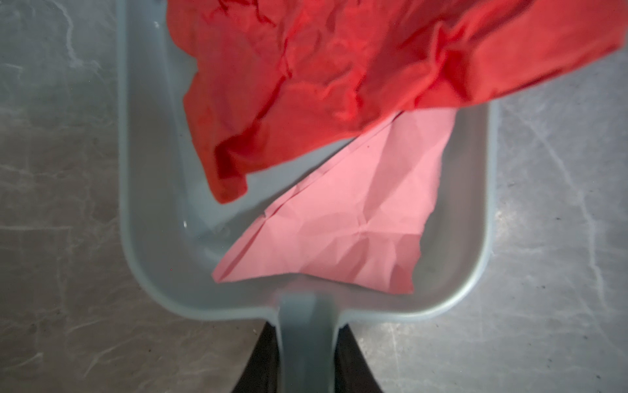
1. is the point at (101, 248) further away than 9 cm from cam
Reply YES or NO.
YES
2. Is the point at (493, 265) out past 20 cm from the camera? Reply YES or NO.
NO
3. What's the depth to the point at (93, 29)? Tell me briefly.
The point at (93, 29) sits 11.8 cm from the camera.
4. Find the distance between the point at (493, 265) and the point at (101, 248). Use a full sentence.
The distance of the point at (493, 265) from the point at (101, 248) is about 19.8 cm.
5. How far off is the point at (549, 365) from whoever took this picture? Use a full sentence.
The point at (549, 365) appears at a camera distance of 10.1 cm.
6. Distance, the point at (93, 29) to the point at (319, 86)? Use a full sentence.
The segment joining the point at (93, 29) and the point at (319, 86) has a length of 13.3 cm.
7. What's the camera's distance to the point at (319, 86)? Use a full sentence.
The camera is separated from the point at (319, 86) by 7.9 cm.
